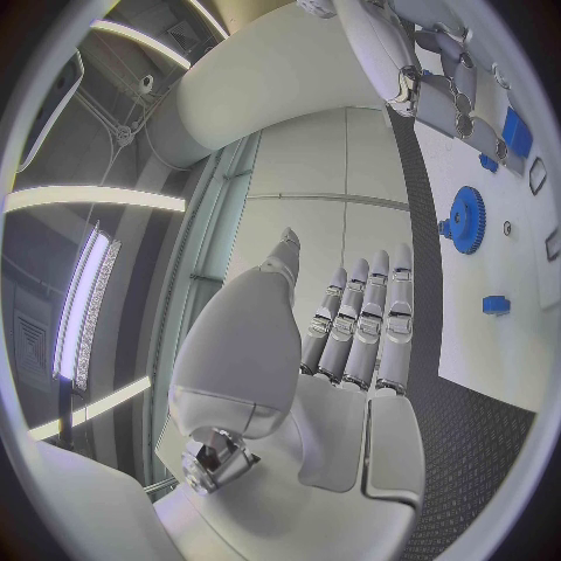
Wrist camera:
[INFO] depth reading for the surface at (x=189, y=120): 112.4 cm
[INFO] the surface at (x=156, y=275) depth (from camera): 147.2 cm
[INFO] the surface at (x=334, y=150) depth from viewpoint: 116.1 cm
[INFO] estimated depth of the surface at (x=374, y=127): 106.9 cm
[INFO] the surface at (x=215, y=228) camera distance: 188.0 cm
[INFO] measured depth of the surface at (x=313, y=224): 111.6 cm
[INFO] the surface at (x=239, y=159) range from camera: 207.0 cm
